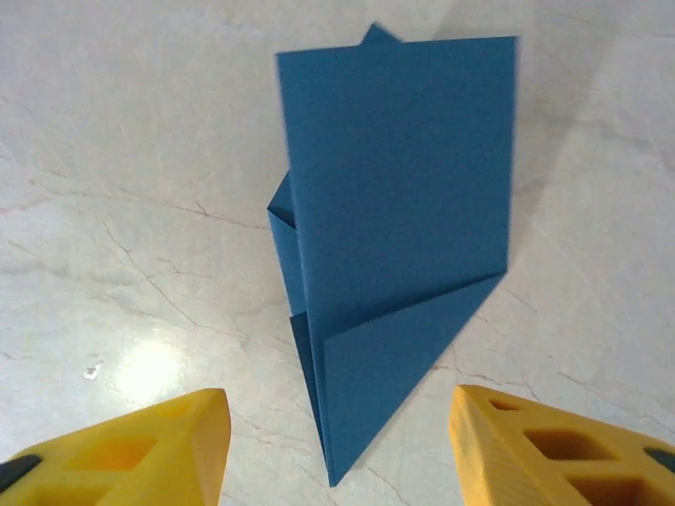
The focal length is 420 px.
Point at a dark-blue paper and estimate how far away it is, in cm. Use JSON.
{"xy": [396, 190], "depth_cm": 15.9}
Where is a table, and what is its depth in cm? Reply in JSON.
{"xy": [117, 211], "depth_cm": 18.2}
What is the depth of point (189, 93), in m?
0.175
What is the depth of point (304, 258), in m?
0.156
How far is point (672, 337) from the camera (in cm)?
19.5
